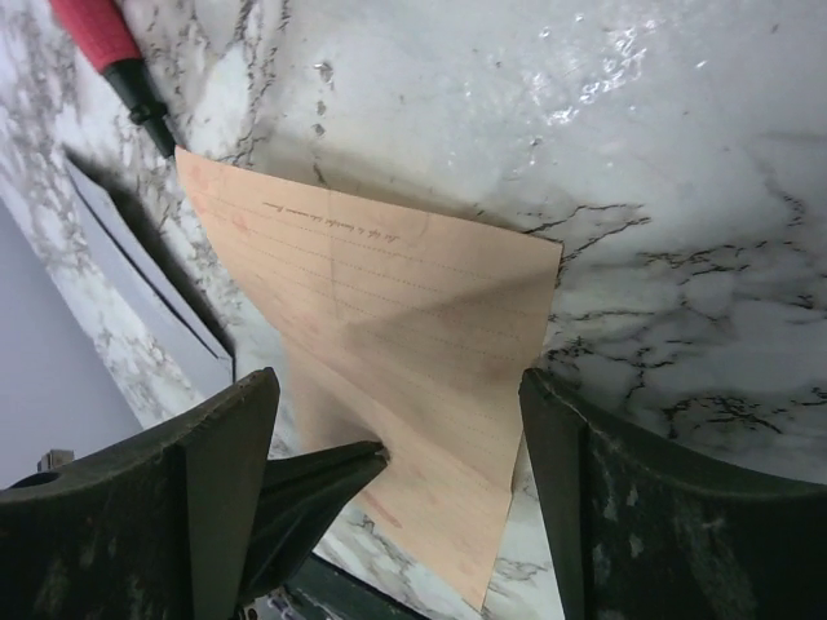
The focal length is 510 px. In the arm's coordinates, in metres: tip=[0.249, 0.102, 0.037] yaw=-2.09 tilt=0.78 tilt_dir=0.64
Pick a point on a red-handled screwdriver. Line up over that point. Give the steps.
Red-handled screwdriver: pixel (96, 25)
Going straight down, the gripper lands at: (456, 337)
Gap right in the picture ≈ -0.181 m
Gap up in the picture ≈ 0.085 m
Picture right, in the arm's axes = (cos(yaw), sin(yaw)) = (cos(-2.09), sin(-2.09)) = (-0.496, -0.868)
Picture up, in the arm's axes = (-sin(yaw), cos(yaw)) = (0.868, -0.496)
Move = gap right × picture right + gap up × picture up = -0.181 × (-0.496, -0.868) + 0.085 × (0.868, -0.496) = (0.164, 0.115) m
Target = tip + move = (0.249, 0.102) + (0.164, 0.115) = (0.413, 0.217) m
Length of the move = √(0.164² + 0.115²) = 0.200 m
Lined up to begin with (within 0.02 m)? 0.200 ≥ 0.02, so no
